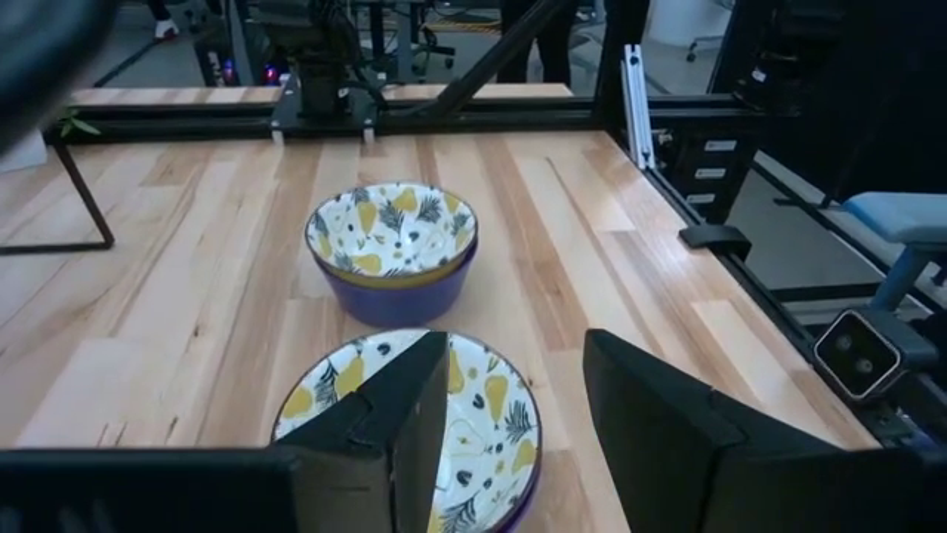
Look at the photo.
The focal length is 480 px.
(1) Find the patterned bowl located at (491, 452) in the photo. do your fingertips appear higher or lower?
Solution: The fingertips are higher in the photo.
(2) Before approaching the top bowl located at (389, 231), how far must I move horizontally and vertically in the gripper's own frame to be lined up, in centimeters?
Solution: Move 8.3 cm to the left and 4.8 cm down.
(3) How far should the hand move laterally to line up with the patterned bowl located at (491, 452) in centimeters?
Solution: About 0.3 cm to the left, I think.
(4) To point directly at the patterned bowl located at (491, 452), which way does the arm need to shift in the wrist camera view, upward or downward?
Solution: Move the hand down.
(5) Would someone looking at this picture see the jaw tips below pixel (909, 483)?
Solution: No.
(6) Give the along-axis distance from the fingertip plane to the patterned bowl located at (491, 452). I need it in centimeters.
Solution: 10.2 cm forward.
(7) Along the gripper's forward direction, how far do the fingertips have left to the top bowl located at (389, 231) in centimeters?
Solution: It's 28.5 cm.
